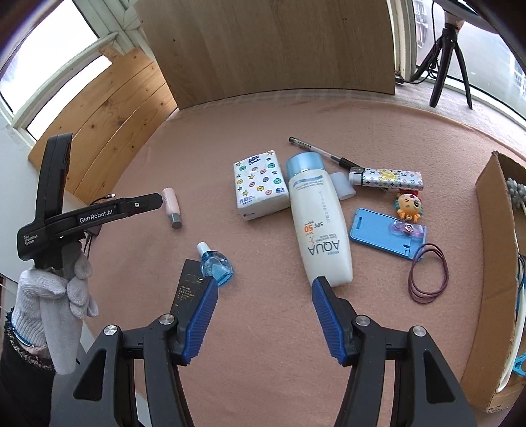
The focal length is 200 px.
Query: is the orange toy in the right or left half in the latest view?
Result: right
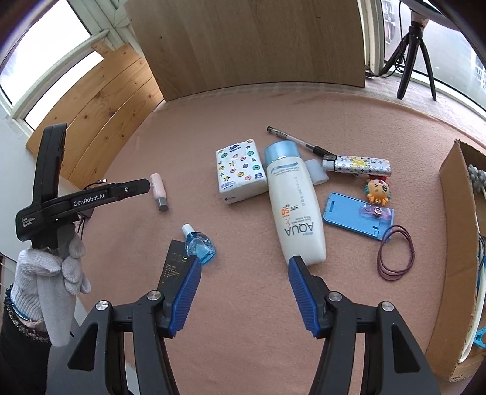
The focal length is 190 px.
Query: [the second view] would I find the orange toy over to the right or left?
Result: right
